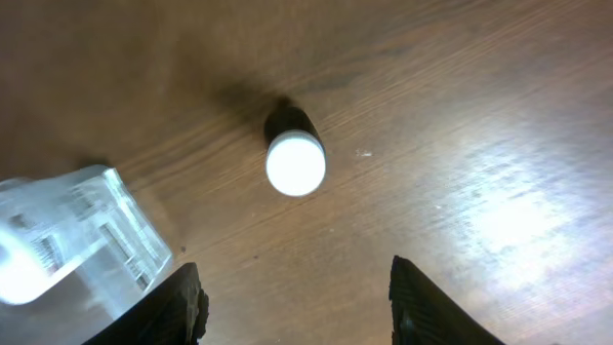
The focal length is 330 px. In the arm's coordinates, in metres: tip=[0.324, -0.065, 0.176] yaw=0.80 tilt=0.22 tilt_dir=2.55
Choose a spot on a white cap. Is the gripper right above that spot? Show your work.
White cap: at (295, 154)
Spot straight below the gripper: (288, 195)
Offset right in the image: about 0.003 m
Offset up in the image: about 0.021 m
Image right, in the arm's axes = (cos(yaw), sin(yaw)) = (cos(0.80), sin(0.80)) = (0.697, 0.717)
Image up, in the arm's axes = (-sin(yaw), cos(yaw)) = (-0.717, 0.697)
Move = offset right * image right + offset up * image up = 0.003 * (0.697, 0.717) + 0.021 * (-0.717, 0.697) = (-0.013, 0.017) m
Target = tip + move = (0.324, -0.065) + (-0.013, 0.017) = (0.311, -0.048) m
Length of the move = sqrt((-0.013)^2 + 0.017^2) = 0.021 m
Lined up (within 0.02 m)? 0.021 >= 0.02, so no
